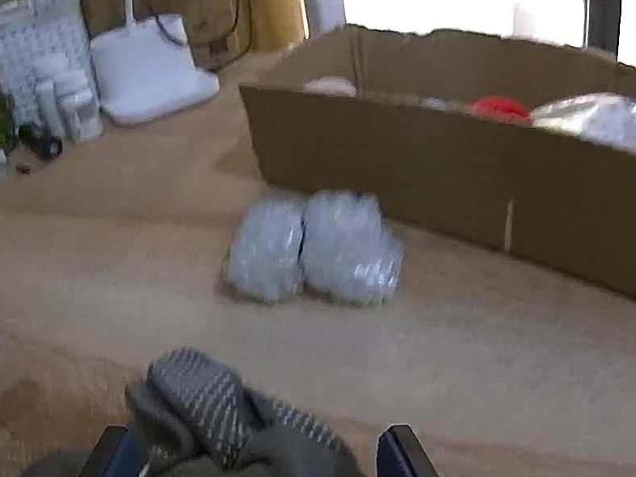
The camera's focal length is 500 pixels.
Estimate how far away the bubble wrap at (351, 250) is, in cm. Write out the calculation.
True size ≈ 4.2 cm
Edges: (348, 302), (356, 195)
Apparent size = sqrt((356 - 348)^2 + (302 - 195)^2) = 107 px
Depth = focal length * true size / apparent size = 500 * 4.2 / 107 = 19.6 cm
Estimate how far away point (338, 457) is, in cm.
14.3
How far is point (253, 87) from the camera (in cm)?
23.0
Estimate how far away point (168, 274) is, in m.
0.24
